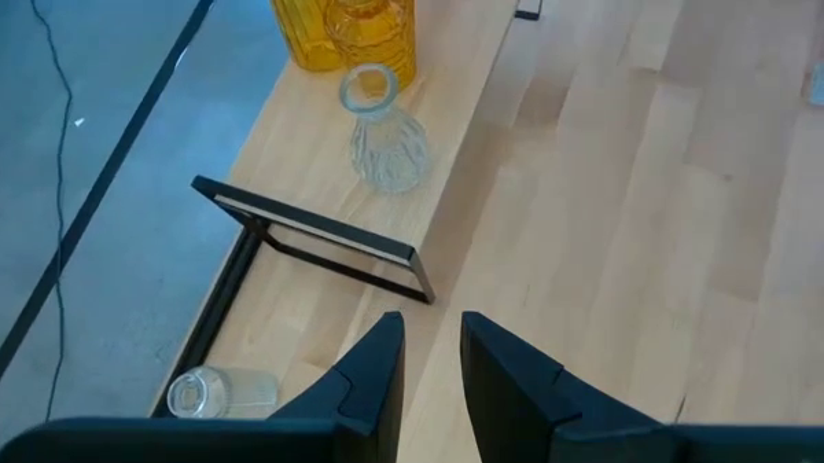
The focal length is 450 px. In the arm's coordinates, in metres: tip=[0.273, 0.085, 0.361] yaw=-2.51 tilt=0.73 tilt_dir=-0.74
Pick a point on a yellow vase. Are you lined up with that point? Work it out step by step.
Yellow vase: at (371, 25)
Spot straight below the gripper: (463, 397)
Offset right in the image ≈ -0.049 m
Offset up in the image ≈ 0.262 m
Image right, in the arm's axes = (cos(yaw), sin(yaw)) = (cos(-2.51), sin(-2.51)) = (-0.807, -0.590)
Image up, in the arm's axes = (-sin(yaw), cos(yaw)) = (0.590, -0.807)
Move = offset right · image right + offset up · image up = -0.049 · (-0.807, -0.590) + 0.262 · (0.590, -0.807) = (0.194, -0.183) m
Target = tip + move = (0.273, 0.085) + (0.194, -0.183) = (0.467, -0.098) m
Distance to move = √(0.194² + (-0.183)²) = 0.267 m
Lined up (within 0.02 m)? 0.267 ≥ 0.02, so no
